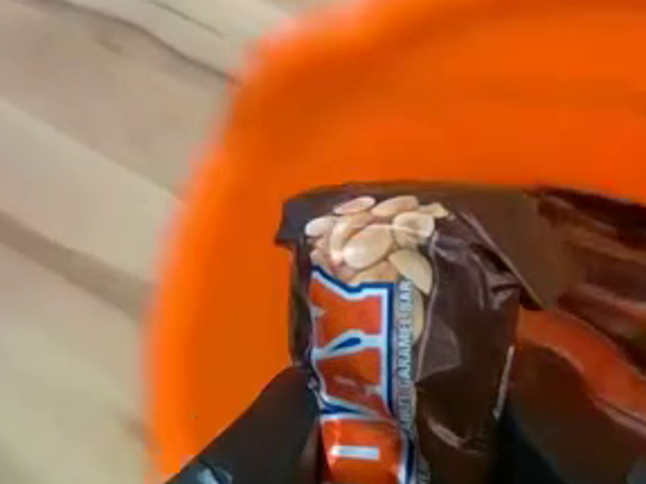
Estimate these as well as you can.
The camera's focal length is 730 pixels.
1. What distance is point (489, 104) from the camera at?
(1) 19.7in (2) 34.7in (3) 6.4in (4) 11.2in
3
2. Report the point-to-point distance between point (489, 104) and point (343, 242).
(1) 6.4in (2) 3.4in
2
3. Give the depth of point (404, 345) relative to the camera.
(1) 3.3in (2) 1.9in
1
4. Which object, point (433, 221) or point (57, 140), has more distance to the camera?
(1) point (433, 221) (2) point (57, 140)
2
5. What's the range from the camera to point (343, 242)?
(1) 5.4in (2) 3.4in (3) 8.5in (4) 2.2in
2
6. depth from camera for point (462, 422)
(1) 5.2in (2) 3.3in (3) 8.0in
2
